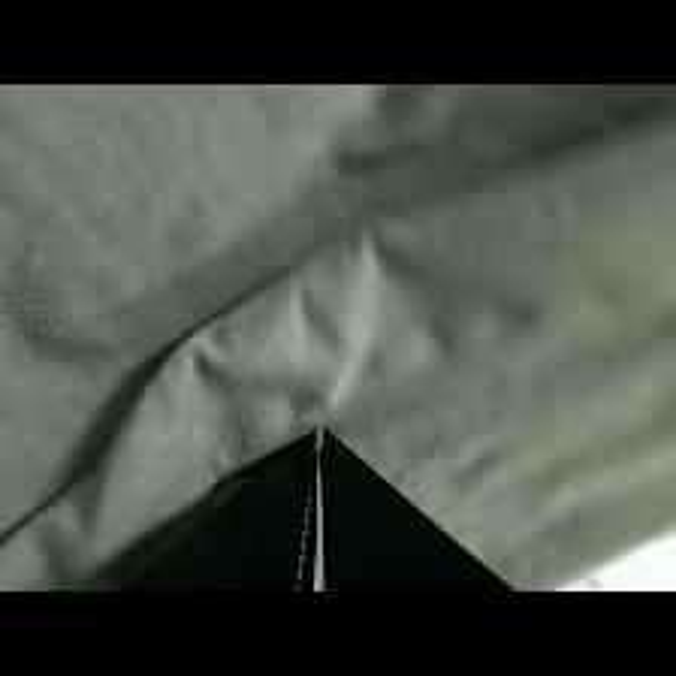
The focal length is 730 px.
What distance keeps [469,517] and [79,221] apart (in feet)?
0.503

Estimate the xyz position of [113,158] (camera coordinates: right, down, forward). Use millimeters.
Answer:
(-44, -42, 158)

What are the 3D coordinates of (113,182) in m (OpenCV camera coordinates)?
(-0.044, -0.036, 0.158)

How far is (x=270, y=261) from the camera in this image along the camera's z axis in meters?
0.185

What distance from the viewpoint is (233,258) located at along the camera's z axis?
17.8cm

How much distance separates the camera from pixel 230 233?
0.177 m

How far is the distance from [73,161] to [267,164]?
0.050 metres

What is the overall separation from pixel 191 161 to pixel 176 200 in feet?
0.034

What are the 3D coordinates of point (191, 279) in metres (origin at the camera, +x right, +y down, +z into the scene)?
(-0.029, -0.017, 0.171)

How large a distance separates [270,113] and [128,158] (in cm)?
4.1

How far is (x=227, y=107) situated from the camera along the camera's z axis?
0.175 m

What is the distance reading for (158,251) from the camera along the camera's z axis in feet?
0.542

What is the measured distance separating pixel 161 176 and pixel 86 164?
17 millimetres

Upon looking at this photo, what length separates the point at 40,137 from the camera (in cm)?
14.9

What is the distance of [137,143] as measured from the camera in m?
0.161

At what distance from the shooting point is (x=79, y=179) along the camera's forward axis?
15.4cm

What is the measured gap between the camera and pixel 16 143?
0.146m

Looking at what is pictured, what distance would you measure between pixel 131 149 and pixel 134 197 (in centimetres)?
1.1
